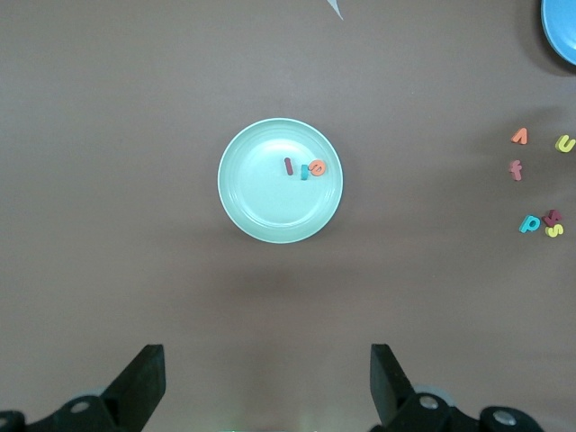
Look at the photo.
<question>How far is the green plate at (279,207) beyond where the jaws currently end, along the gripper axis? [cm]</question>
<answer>41.7 cm</answer>
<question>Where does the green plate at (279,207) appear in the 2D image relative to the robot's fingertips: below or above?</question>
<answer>above</answer>
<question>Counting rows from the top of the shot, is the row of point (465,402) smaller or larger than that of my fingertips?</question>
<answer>larger</answer>
